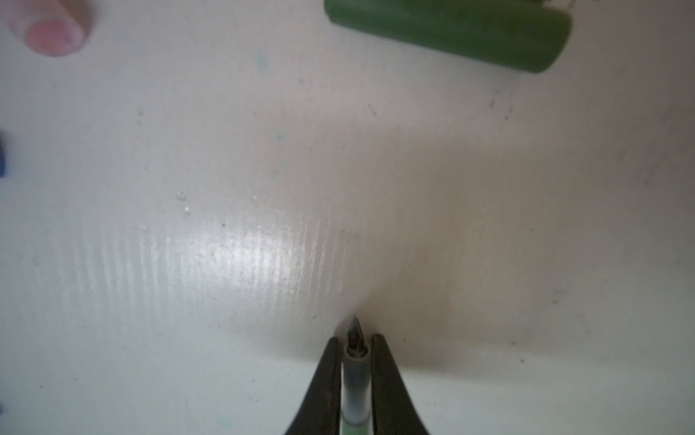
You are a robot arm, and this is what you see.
From the lens, the spot at (236, 211) is about 80 millimeters away.
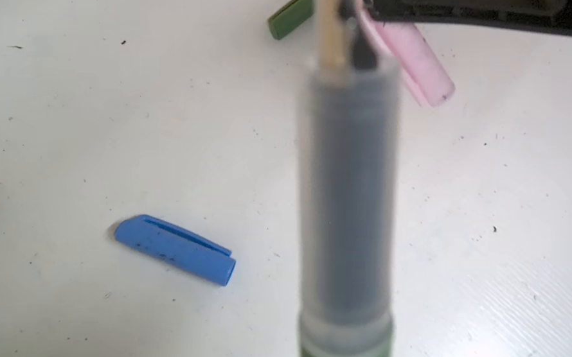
From the lens, the spot at (189, 344) is about 214 millimeters away.
